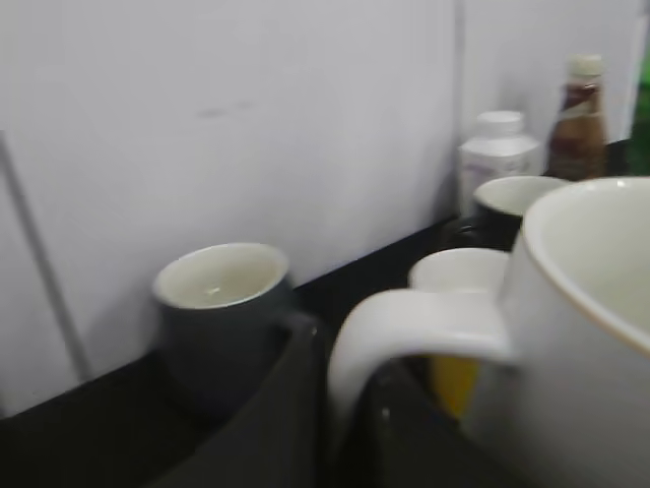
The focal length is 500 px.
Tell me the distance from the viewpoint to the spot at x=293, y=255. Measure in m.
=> 0.436 metres
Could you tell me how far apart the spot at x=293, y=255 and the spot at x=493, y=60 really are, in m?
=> 0.303 metres
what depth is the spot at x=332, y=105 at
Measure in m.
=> 0.417 metres
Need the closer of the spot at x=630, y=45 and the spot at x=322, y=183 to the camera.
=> the spot at x=322, y=183
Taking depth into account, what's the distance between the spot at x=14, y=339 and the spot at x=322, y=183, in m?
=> 0.249 metres
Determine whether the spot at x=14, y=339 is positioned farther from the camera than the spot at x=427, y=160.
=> no
